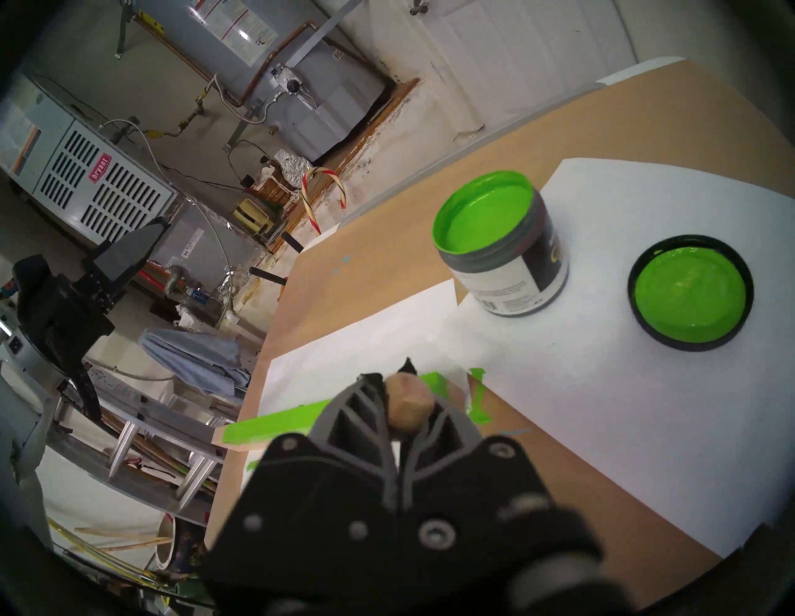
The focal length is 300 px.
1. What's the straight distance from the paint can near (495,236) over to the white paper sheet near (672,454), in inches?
Roughly 5.6 inches in a straight line.
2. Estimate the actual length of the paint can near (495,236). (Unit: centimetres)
around 9.9 centimetres
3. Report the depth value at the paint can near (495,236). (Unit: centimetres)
The paint can near (495,236) sits about 16.5 centimetres away.
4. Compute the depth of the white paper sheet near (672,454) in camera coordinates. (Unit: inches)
I'd estimate 4.5 inches.
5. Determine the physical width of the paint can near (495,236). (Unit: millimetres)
The paint can near (495,236): about 65 millimetres.
